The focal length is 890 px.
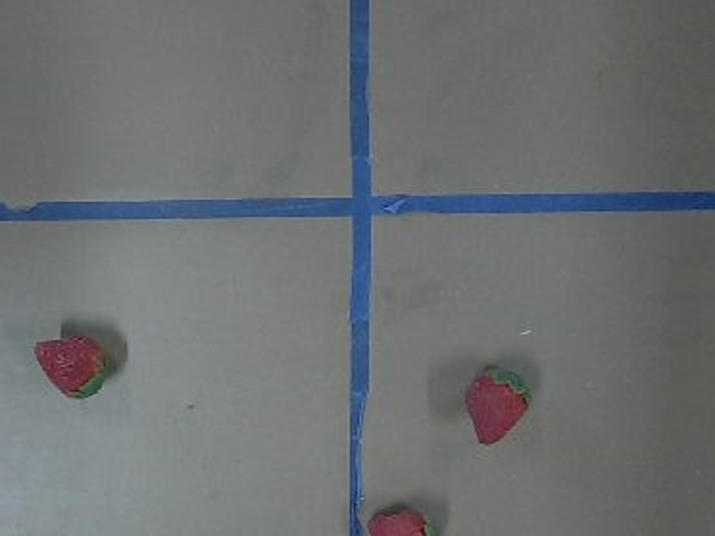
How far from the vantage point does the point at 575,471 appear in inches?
19.97

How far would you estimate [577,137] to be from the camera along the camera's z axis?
1.587 feet

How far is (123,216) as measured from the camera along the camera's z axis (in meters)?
0.469

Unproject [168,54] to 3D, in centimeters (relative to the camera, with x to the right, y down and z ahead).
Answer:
(-9.9, -11.1, 46.1)

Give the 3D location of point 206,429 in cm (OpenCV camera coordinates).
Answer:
(-8.3, 8.9, 48.8)

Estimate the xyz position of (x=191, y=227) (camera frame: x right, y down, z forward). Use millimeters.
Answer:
(-89, -22, 473)

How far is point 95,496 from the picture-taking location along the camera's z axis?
1.596 feet

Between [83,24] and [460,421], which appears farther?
[460,421]

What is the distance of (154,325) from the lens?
0.478 metres

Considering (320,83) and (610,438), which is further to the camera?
(610,438)

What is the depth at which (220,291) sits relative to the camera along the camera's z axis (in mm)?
479

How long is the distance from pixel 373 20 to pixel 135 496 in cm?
28.9

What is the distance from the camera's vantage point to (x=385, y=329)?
489mm

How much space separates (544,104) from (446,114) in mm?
51

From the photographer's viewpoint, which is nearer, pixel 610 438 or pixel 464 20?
pixel 464 20

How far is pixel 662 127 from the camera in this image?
486mm

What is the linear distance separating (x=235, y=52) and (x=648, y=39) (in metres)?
0.214

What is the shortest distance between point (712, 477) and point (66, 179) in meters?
0.390

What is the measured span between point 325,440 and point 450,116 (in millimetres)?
188

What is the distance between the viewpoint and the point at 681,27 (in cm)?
48.0

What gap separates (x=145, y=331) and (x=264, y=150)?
4.62 inches
